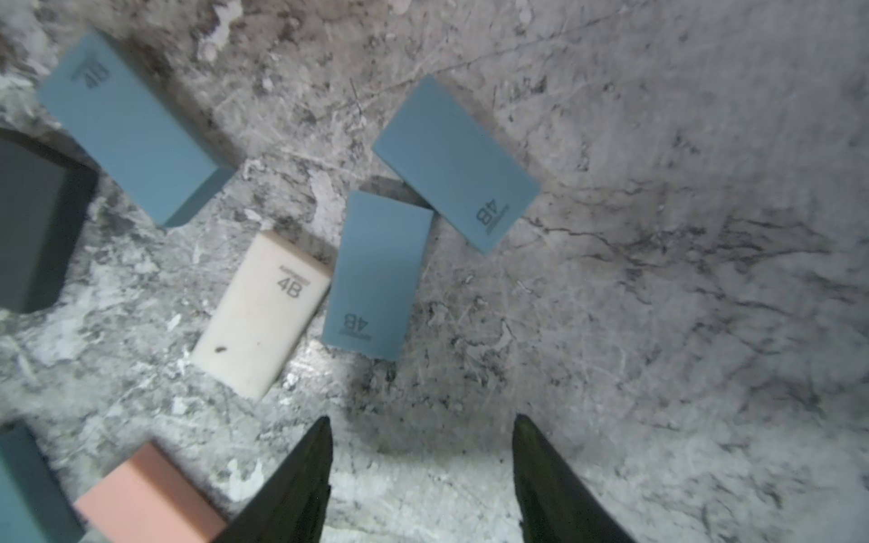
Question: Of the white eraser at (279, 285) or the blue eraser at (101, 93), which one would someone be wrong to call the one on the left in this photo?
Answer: The white eraser.

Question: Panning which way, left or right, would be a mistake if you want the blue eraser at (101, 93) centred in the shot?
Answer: Right.

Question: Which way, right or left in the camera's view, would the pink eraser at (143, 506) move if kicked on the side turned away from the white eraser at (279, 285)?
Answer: Right.

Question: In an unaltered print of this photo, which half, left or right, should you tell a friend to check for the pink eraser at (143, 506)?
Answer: Left.

